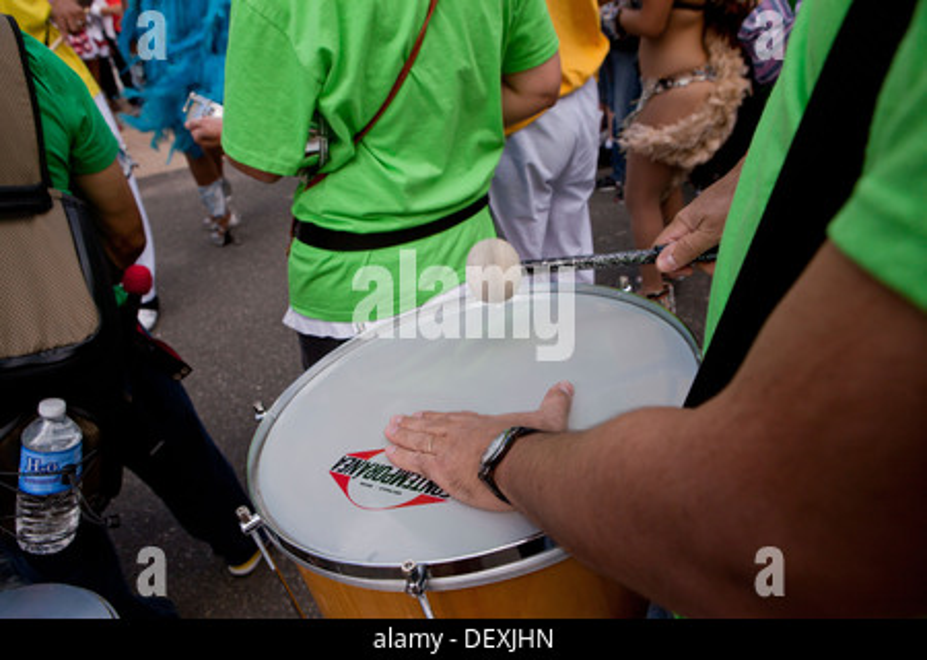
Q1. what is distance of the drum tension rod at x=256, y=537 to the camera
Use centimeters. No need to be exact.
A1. about 73 centimeters

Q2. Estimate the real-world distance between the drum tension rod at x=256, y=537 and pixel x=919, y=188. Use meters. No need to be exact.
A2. about 0.66 meters

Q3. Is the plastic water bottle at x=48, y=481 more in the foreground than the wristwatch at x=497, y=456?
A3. no

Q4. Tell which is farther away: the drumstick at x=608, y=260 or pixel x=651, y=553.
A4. the drumstick at x=608, y=260

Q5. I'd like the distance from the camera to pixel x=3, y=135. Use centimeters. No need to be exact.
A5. about 85 centimeters

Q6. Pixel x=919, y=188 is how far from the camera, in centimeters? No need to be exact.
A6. about 33 centimeters

